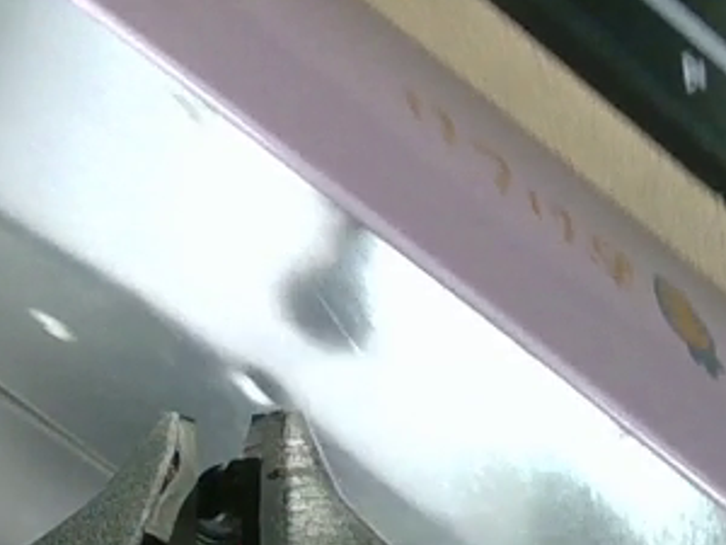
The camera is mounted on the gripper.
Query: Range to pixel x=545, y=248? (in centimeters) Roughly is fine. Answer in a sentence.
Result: Seen from the camera, pixel x=545, y=248 lies at a depth of 13 cm.
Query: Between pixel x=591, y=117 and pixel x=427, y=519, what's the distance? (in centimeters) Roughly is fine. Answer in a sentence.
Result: Measured in 3D, the distance from pixel x=591, y=117 to pixel x=427, y=519 is 9 cm.
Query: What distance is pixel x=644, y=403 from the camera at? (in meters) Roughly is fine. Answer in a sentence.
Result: Pixel x=644, y=403 lies at roughly 0.12 m from the camera.
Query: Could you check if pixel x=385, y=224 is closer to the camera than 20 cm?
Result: yes
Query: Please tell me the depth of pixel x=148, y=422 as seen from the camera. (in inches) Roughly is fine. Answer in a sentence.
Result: Seen from the camera, pixel x=148, y=422 lies at a depth of 8 in.
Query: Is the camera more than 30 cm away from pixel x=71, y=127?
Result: no
